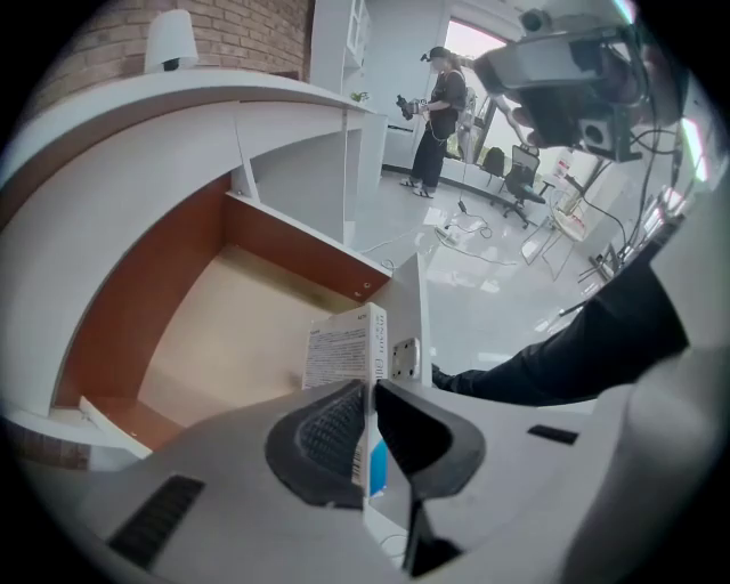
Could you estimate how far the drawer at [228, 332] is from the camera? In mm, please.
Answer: 194 millimetres
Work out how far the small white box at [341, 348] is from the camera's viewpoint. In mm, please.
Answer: 125 millimetres
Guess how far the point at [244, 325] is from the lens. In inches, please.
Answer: 8.3 inches
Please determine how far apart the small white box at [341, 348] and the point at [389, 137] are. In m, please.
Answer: 2.744 metres
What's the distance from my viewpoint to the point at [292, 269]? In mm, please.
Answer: 276 millimetres
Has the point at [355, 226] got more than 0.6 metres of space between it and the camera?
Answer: yep
